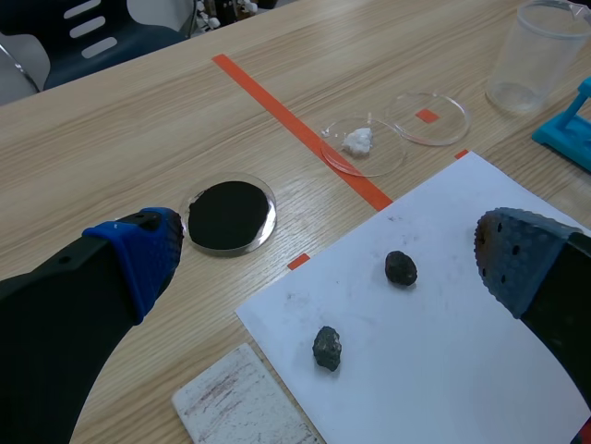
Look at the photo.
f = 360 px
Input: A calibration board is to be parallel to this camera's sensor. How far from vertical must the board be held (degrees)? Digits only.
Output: 54
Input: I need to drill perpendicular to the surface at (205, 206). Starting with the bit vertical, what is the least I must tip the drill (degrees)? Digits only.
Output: 2
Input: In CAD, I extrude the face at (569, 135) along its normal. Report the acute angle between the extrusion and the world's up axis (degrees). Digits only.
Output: 11
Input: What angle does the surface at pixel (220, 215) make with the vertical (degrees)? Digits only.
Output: 89
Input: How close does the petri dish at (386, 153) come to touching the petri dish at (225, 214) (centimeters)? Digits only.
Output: 7
